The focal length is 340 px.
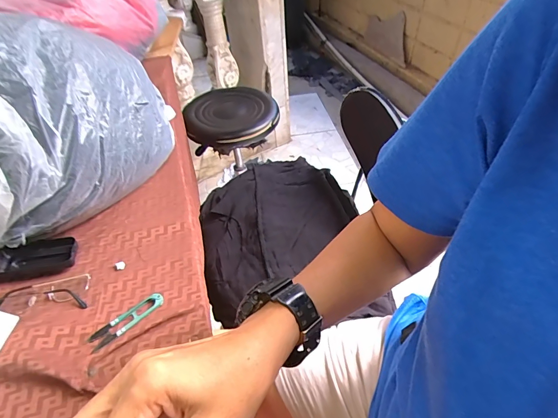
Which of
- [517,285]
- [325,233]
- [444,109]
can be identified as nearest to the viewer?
[517,285]

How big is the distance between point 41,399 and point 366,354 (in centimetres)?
39.9

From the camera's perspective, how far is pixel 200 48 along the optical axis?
8.731 feet

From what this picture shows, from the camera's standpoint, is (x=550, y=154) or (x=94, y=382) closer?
(x=550, y=154)

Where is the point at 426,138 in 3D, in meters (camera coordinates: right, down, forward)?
(0.114, -0.054, 0.266)

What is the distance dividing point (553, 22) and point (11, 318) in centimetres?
60.3

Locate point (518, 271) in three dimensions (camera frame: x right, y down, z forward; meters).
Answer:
(0.145, 0.038, 0.210)

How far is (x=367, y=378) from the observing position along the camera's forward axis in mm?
454

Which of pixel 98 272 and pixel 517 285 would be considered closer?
pixel 517 285

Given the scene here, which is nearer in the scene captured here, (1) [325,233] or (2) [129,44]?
(1) [325,233]

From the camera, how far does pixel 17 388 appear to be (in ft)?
1.303

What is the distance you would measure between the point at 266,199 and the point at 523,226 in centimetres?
55.8

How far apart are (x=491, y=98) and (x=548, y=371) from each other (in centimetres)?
16.6

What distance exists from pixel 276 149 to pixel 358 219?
4.548ft

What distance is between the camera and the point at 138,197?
62.1 cm

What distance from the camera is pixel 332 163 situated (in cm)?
164.8

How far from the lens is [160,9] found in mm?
1008

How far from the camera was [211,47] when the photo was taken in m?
1.449

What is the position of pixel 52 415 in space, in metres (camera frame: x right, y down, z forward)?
(-0.249, 0.227, 0.379)

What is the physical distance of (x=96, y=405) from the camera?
20.4cm

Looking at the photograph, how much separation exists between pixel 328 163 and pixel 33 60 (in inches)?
52.02

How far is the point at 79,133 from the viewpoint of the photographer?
0.469m

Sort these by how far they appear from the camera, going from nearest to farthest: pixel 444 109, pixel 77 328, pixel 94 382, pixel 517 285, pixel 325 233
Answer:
pixel 517 285, pixel 444 109, pixel 94 382, pixel 77 328, pixel 325 233
